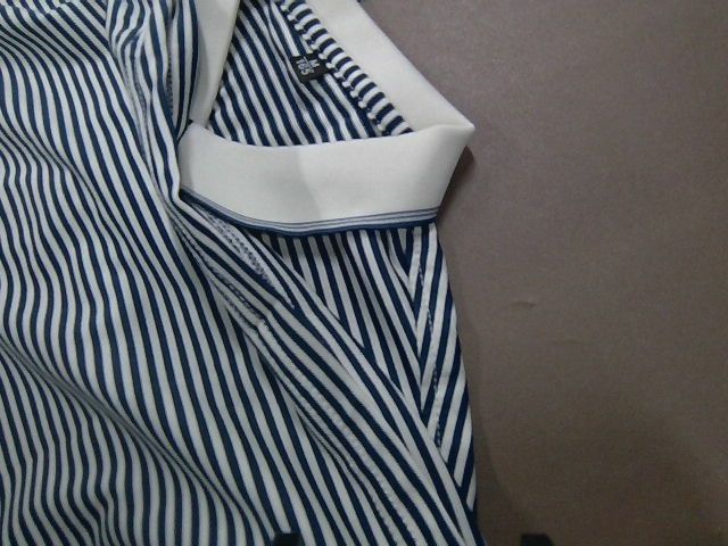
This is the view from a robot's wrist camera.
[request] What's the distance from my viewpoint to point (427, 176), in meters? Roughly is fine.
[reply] 0.20
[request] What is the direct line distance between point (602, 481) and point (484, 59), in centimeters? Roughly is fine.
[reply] 17
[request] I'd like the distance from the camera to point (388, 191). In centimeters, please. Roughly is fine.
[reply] 20
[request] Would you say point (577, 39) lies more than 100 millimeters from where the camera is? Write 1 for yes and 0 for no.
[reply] 1
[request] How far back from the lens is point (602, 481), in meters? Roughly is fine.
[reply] 0.17
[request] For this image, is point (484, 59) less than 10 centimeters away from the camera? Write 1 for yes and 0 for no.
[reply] 0
